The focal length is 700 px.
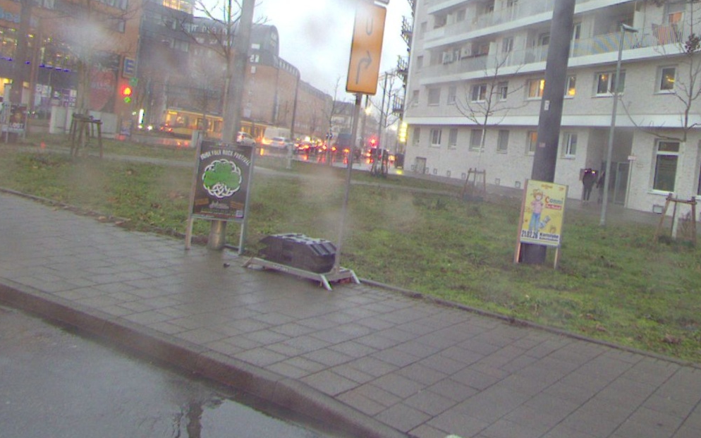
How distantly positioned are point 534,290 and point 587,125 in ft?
93.6

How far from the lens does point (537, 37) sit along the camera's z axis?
40.8 meters

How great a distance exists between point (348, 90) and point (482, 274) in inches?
137

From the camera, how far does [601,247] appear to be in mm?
13096

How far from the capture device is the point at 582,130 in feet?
117

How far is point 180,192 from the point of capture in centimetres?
1465

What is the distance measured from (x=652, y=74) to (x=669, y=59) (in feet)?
3.53

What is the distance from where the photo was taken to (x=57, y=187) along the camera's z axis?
42.5 feet

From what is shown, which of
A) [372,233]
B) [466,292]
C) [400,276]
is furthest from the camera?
[372,233]

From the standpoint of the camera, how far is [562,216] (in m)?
9.93

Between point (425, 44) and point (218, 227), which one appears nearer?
point (218, 227)

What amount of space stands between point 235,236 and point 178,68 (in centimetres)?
3615

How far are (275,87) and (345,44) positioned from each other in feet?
2.75

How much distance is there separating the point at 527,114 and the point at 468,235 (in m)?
29.5

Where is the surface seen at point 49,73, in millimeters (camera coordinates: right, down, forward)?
(-13997, -6631, 34170)

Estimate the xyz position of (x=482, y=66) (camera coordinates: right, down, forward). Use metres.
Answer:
(8.72, -9.72, 45.04)

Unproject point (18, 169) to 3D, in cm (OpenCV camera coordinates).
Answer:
(-696, -103, 1561)

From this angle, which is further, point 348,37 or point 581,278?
point 581,278

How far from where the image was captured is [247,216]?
849cm

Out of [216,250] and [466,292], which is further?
[216,250]

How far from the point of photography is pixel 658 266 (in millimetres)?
10989

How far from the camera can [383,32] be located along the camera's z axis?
7.16 m

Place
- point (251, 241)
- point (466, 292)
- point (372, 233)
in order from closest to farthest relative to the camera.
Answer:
point (466, 292) < point (251, 241) < point (372, 233)
